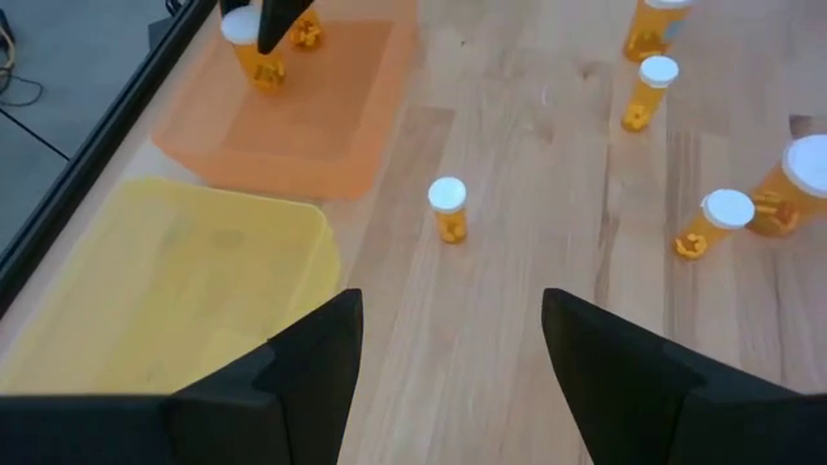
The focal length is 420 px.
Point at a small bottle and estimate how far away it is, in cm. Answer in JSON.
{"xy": [725, 215], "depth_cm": 25.8}
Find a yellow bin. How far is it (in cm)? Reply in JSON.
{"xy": [202, 265], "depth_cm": 36.3}
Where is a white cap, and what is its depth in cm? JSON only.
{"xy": [805, 156], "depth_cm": 26.3}
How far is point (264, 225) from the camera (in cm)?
34.6
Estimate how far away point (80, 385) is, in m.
0.329
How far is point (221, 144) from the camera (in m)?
0.424
